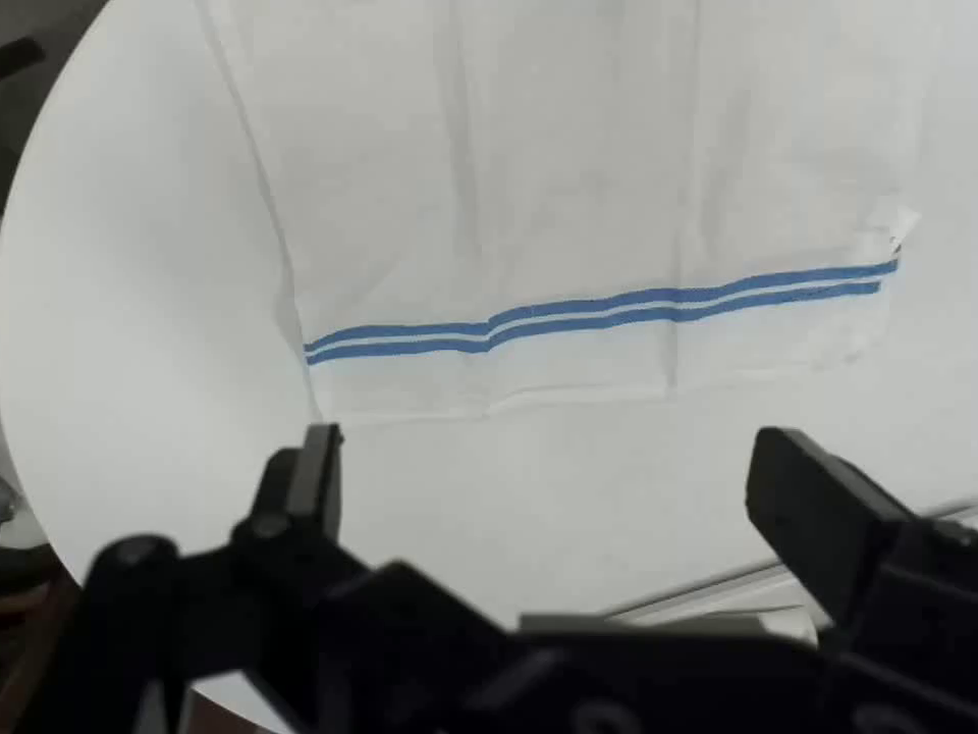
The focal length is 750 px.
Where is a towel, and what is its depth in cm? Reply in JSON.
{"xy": [584, 179], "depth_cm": 47.3}
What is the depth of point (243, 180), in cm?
47.9
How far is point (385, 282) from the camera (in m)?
0.513
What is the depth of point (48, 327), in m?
0.539
